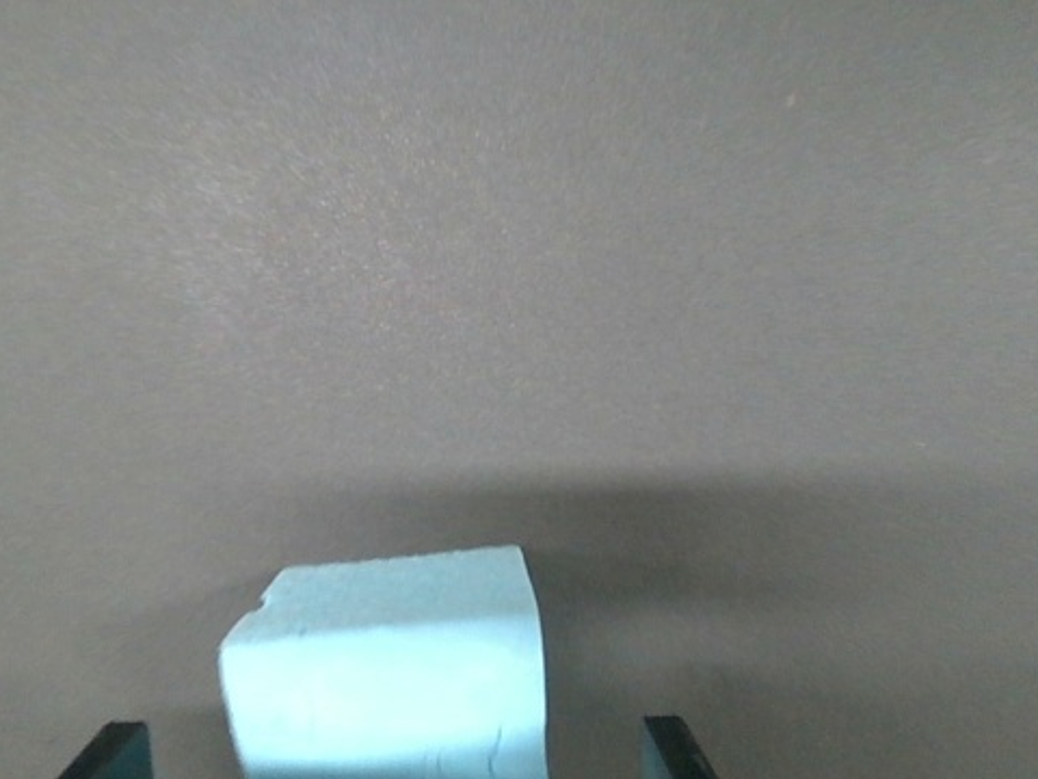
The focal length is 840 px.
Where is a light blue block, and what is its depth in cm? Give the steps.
Pixel: (386, 684)
Edge pixels: (246, 769), (542, 738)
Size in the image = √((542 - 246)² + (769 - 738)²) = 298 px
Physical size ≈ 5.2 cm
Distance from the camera = focal length × physical size / size in the image = 840 × 5.2 / 298 = 14.7 cm
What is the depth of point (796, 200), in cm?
19.3
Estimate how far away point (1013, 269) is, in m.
0.19
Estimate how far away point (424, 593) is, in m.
0.16
